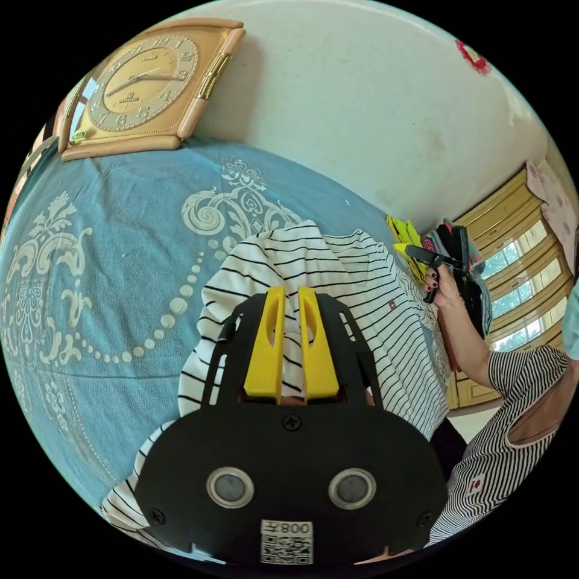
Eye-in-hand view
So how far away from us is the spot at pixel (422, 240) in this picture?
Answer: 1530 millimetres
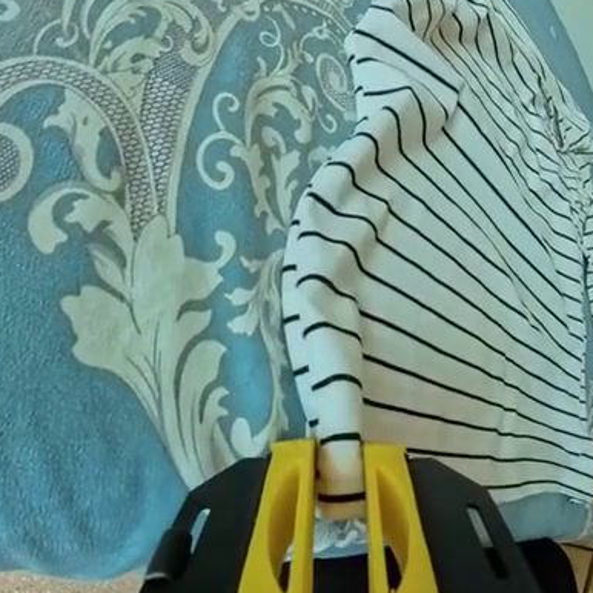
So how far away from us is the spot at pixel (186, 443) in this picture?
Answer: 235 millimetres
